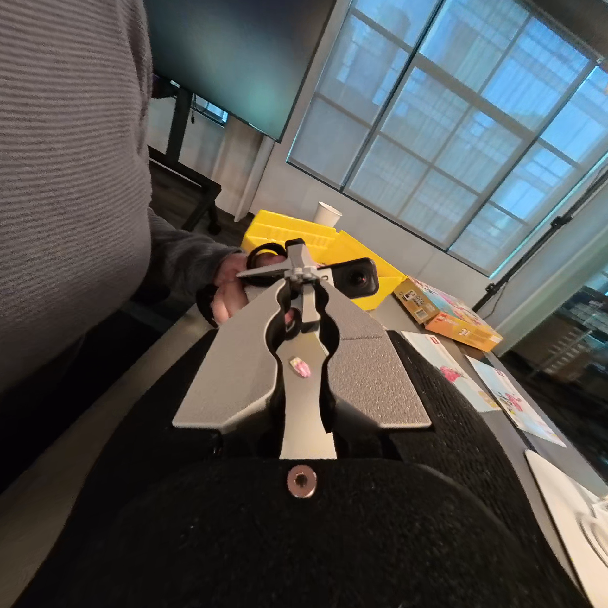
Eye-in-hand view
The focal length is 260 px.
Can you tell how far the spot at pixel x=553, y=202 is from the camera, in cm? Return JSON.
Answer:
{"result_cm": 289.6}
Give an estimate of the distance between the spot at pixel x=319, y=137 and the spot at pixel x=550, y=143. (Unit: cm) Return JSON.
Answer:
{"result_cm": 240.9}
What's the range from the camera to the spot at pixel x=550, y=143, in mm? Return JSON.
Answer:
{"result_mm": 2666}
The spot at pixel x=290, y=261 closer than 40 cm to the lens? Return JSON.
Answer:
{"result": true}
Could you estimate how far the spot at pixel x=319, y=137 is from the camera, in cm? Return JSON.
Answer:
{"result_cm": 279.0}
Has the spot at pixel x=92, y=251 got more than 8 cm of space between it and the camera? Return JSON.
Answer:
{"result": true}
